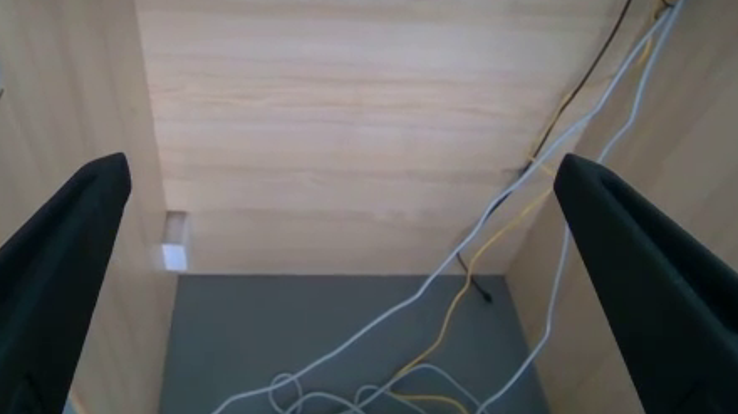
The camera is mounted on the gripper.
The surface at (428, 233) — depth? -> 115.3 centimeters
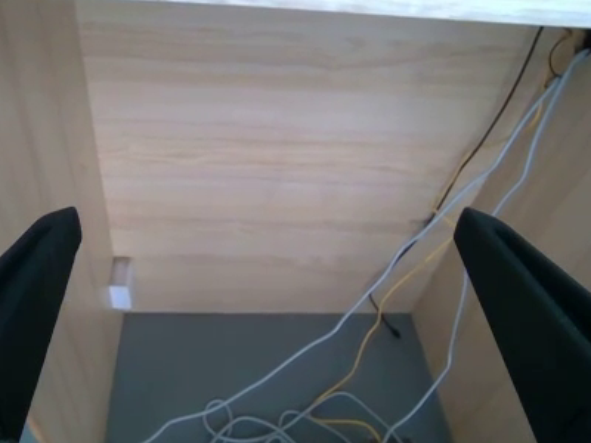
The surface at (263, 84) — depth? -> 78.6 centimeters
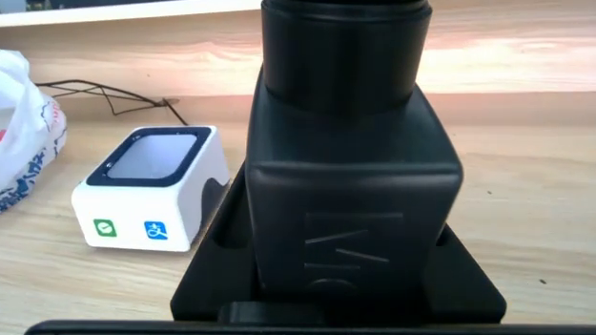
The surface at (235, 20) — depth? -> 53.2 centimeters
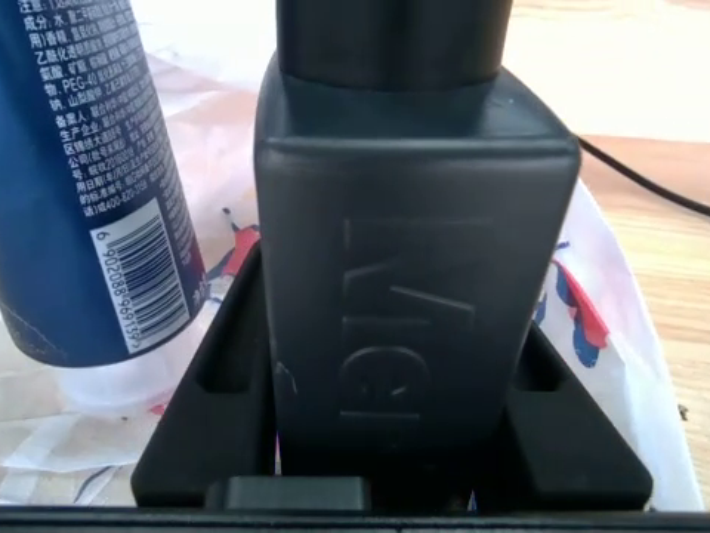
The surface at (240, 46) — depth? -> 19.8 centimeters
